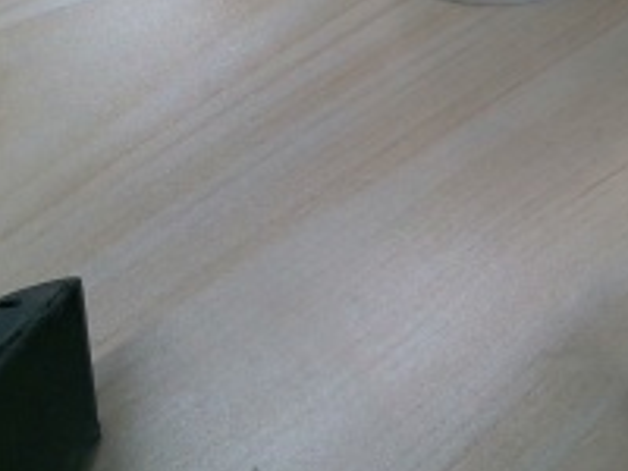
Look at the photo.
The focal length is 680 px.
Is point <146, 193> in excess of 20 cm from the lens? no
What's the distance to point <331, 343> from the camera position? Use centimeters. 10.9 cm
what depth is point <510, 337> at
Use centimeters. 10.9 cm
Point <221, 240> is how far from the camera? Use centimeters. 12.0 cm
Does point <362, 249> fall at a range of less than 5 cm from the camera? no
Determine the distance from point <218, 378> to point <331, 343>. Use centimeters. 1.9 cm
